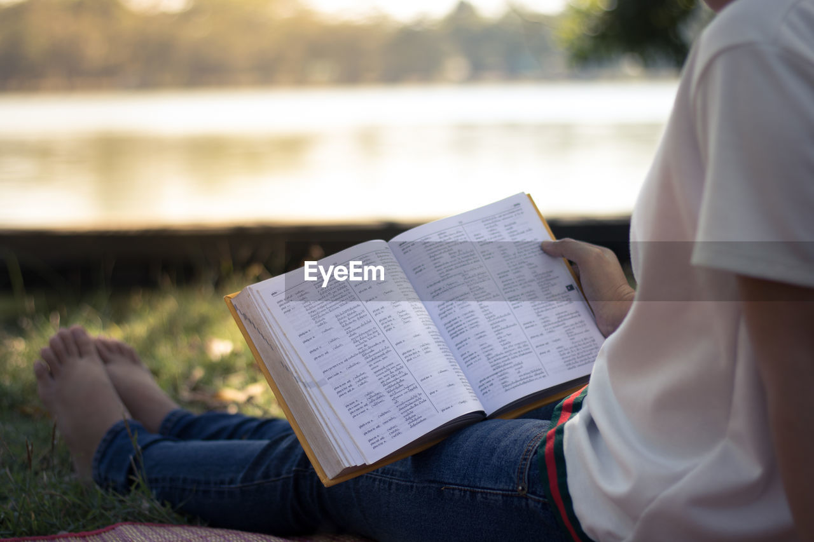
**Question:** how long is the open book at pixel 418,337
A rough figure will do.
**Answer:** My estimate is 29 centimetres.

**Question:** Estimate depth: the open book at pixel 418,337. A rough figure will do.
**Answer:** Looks like 88 centimetres.

